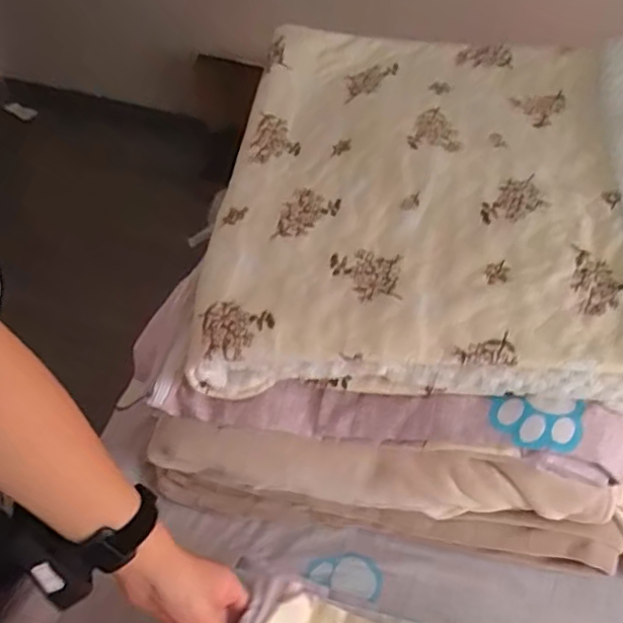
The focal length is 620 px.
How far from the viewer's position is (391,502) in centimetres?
66.2

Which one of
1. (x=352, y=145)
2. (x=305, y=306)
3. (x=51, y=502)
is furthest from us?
(x=352, y=145)

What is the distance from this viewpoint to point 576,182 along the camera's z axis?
0.638 meters

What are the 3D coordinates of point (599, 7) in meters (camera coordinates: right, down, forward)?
(0.307, -0.320, 0.673)

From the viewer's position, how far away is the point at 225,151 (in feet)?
6.779

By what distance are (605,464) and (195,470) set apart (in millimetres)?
432

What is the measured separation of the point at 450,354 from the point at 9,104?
91.81 inches

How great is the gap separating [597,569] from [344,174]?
525 mm

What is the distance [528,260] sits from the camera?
0.554 m

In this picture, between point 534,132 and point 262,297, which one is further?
point 534,132

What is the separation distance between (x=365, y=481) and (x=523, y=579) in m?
0.214

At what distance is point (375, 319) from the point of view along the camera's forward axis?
51.4 cm

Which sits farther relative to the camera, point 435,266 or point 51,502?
point 435,266

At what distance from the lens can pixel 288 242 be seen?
609 millimetres

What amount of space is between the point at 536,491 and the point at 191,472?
389 mm

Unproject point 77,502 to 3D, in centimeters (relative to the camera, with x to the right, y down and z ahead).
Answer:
(-16.3, 13.6, 44.6)

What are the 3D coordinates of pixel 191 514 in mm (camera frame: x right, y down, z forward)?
(-139, 240, 732)

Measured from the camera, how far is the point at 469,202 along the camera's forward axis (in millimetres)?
620

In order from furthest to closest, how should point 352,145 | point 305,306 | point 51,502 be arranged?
point 352,145 → point 305,306 → point 51,502

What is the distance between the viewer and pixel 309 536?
712 mm

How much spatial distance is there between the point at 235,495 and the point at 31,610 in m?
0.231

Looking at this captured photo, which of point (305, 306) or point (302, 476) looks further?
point (302, 476)

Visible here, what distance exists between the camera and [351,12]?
2.903 feet
